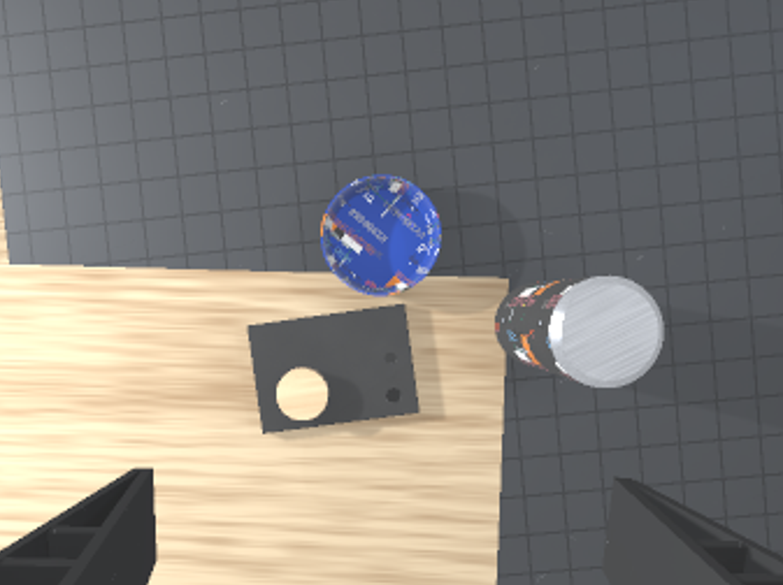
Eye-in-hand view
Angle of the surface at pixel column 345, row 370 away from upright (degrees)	90
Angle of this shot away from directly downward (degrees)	4
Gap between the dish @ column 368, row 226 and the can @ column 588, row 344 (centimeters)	5.2
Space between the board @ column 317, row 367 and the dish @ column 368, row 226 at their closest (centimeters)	0.9
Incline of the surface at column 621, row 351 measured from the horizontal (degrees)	0
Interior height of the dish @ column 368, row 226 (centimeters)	2.2
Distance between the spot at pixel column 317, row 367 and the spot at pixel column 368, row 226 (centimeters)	9.7
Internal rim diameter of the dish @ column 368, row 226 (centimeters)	7.2
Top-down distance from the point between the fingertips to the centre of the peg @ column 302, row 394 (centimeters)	4.1
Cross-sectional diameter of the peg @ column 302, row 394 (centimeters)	3.3
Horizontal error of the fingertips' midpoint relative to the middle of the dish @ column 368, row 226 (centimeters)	7.9
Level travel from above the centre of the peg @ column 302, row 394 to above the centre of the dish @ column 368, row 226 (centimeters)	11.1
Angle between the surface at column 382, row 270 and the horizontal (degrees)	0
